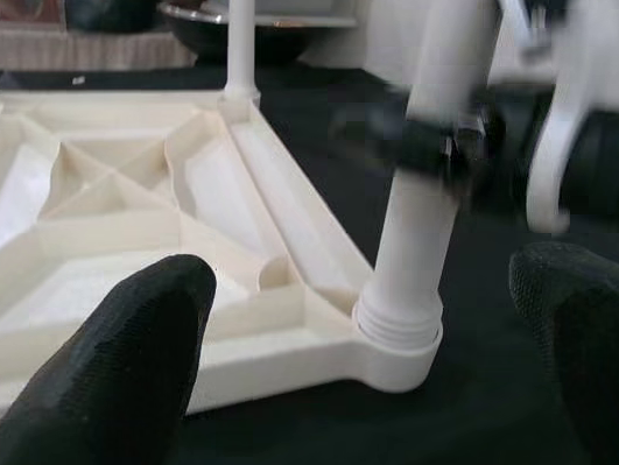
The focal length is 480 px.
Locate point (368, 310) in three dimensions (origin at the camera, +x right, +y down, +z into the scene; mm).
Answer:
(35, 46, 285)

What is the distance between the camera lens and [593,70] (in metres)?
0.170

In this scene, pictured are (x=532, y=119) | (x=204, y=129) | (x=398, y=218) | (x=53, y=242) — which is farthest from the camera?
(x=204, y=129)

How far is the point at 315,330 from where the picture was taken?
0.981ft

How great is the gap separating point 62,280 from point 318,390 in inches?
7.49

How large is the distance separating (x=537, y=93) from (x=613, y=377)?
0.138 metres

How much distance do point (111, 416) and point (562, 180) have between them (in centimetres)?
18.1

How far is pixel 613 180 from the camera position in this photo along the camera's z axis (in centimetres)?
17.5

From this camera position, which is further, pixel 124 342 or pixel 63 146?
pixel 63 146

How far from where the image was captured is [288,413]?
10.57 inches

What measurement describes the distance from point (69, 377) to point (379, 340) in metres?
0.236

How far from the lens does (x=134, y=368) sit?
69mm

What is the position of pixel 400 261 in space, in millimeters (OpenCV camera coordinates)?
(51, 16, 264)

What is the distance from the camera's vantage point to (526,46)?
0.593ft

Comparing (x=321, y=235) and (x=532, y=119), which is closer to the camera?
(x=532, y=119)

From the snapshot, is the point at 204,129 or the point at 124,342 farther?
the point at 204,129

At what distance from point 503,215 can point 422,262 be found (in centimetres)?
7.2

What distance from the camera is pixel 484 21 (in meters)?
0.198

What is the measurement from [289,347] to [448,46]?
0.182 meters

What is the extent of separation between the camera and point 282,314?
0.975 feet

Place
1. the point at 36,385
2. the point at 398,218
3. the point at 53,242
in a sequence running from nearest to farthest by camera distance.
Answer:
the point at 36,385 < the point at 398,218 < the point at 53,242

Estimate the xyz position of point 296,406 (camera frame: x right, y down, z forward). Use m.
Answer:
(-0.007, 0.098, 0.274)

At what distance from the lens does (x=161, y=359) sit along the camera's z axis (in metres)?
0.076
